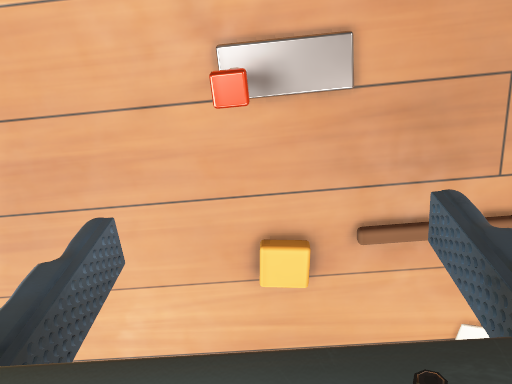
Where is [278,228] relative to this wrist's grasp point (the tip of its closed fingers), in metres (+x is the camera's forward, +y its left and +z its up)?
(0.311, -0.018, -0.025)

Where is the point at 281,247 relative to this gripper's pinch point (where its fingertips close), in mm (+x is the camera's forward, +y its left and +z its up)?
(299, -21, -43)

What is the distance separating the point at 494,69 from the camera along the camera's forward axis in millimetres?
403

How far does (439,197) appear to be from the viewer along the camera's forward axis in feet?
0.492

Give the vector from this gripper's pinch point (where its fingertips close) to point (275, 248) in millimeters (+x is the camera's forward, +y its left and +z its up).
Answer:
(299, -14, -44)

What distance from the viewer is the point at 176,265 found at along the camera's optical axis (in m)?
0.496

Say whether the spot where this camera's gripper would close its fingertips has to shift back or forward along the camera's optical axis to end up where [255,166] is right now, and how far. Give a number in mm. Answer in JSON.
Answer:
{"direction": "forward", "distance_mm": 284}

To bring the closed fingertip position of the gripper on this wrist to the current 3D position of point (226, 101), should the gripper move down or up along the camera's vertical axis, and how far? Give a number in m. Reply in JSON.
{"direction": "up", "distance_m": 0.077}

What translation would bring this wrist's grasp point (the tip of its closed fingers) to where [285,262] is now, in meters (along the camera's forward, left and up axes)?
(0.304, -0.025, -0.059)

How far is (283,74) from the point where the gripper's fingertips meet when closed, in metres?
0.268

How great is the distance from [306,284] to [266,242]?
0.062 m

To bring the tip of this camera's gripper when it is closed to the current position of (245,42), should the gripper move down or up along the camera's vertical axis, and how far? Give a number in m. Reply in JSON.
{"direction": "up", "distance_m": 0.143}

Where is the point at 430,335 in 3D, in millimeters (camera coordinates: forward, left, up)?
(524, -202, -166)

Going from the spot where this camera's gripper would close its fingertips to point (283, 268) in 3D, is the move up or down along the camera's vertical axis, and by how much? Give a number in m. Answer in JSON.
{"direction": "down", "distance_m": 0.066}

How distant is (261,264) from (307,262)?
47 mm

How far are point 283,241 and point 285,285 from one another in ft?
0.156

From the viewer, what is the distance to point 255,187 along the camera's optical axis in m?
0.456

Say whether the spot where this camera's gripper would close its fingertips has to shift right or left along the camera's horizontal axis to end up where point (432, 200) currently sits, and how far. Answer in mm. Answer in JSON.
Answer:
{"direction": "right", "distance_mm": 54}

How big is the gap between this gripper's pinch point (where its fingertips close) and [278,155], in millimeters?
283

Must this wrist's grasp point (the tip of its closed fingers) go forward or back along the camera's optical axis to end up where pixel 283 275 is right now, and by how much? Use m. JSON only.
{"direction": "forward", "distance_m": 0.310}
